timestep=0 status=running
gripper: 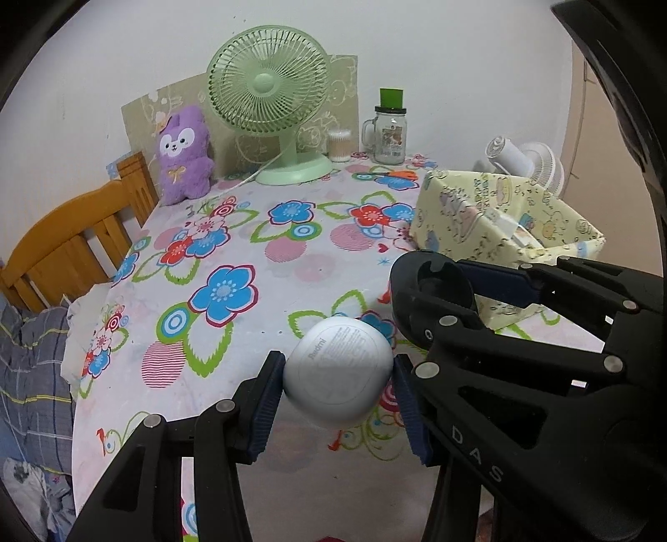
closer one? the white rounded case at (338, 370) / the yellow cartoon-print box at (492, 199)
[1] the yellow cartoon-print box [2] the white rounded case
2
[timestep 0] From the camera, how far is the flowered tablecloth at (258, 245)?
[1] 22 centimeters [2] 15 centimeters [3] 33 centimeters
3
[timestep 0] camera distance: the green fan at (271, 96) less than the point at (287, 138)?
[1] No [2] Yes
2
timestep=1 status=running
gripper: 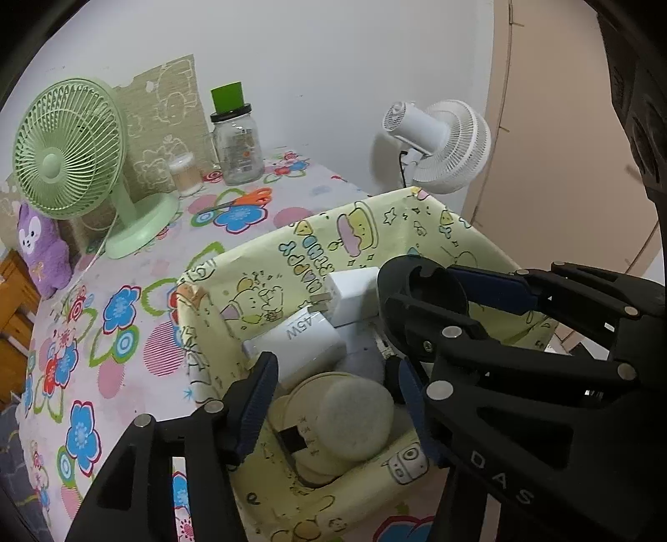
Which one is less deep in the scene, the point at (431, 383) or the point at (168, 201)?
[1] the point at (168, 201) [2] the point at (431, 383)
2
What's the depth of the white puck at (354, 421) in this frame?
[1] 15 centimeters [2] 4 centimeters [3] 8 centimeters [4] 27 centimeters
1
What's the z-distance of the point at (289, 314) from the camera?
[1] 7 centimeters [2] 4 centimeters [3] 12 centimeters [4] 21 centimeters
4
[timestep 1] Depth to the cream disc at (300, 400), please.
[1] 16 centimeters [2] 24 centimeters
1
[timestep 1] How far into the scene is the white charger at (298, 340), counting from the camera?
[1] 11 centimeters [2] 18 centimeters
2
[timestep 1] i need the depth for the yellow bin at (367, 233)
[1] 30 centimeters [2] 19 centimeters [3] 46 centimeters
2
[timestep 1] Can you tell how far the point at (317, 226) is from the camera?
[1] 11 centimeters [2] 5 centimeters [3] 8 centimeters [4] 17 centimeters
4
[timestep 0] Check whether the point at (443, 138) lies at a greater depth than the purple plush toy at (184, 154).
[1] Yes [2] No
1
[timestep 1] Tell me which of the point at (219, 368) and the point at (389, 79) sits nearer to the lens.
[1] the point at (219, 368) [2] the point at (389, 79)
1
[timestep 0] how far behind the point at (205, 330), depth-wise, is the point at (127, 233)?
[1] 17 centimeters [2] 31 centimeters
2
